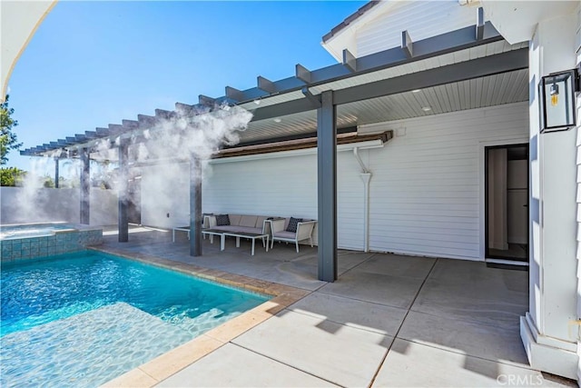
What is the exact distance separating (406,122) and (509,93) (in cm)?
185

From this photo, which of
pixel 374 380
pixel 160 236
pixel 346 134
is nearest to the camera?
pixel 374 380

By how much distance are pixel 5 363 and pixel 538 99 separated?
4.98 m

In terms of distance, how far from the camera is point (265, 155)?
7496mm

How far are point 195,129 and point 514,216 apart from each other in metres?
8.49

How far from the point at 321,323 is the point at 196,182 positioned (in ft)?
14.5

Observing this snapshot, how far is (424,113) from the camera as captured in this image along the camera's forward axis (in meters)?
5.68

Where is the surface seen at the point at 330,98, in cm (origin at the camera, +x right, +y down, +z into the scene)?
(61, -143, 413)

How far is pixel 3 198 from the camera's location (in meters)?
9.83

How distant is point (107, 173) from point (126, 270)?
9.43 meters

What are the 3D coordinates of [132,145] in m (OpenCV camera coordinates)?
(-4.69, -1.42, 8.14)

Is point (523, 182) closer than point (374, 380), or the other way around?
point (374, 380)

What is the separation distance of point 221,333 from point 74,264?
5.19 metres

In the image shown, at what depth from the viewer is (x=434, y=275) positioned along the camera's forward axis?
4.51 meters

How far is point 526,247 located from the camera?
21.5 feet

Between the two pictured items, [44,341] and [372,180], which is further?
[372,180]

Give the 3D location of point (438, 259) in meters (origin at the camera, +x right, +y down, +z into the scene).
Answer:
(3.04, 1.34, 5.62)

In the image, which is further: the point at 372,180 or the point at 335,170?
the point at 372,180

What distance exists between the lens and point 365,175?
21.3 ft

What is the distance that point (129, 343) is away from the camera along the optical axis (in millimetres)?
2793

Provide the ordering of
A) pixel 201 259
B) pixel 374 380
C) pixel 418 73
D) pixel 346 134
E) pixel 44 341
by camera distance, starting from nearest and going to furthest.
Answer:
pixel 374 380 → pixel 44 341 → pixel 418 73 → pixel 201 259 → pixel 346 134

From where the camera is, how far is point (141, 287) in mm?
4516

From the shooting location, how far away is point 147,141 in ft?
24.2
